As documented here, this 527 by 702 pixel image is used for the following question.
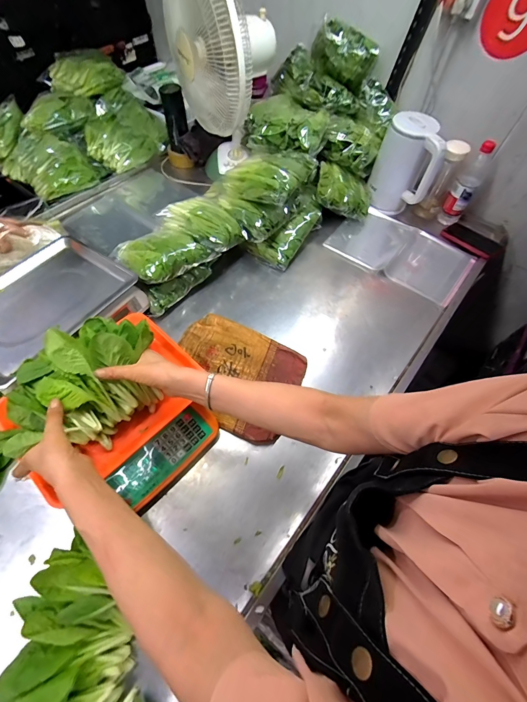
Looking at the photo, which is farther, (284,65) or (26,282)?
(284,65)

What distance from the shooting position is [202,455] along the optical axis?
602 millimetres

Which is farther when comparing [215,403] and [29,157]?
[29,157]

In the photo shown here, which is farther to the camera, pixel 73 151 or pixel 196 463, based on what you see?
pixel 73 151

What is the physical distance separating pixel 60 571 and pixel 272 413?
0.362m

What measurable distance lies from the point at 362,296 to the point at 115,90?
3.469 feet

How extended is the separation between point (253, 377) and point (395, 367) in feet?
1.099

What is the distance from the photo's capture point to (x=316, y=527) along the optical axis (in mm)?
481

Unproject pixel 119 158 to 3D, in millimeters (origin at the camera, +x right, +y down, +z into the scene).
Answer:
(-451, -603, 967)

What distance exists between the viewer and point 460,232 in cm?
92.2

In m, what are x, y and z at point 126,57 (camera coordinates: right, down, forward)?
(-0.558, -1.197, 1.261)

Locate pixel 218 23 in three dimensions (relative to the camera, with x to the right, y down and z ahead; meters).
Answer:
(-0.095, -0.700, 0.661)

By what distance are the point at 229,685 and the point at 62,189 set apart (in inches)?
45.55

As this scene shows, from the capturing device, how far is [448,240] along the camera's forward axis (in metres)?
0.922

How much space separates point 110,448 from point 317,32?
1.142m

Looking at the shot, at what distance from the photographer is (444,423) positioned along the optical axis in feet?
0.864

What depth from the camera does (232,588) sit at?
1.629ft

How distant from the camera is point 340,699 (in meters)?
0.204

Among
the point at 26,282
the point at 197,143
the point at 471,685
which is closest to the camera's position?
the point at 471,685

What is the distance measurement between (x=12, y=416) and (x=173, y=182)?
0.879 metres

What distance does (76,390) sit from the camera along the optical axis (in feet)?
1.466

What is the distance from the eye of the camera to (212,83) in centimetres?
76.9

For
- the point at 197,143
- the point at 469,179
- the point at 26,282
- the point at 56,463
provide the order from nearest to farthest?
1. the point at 56,463
2. the point at 26,282
3. the point at 469,179
4. the point at 197,143
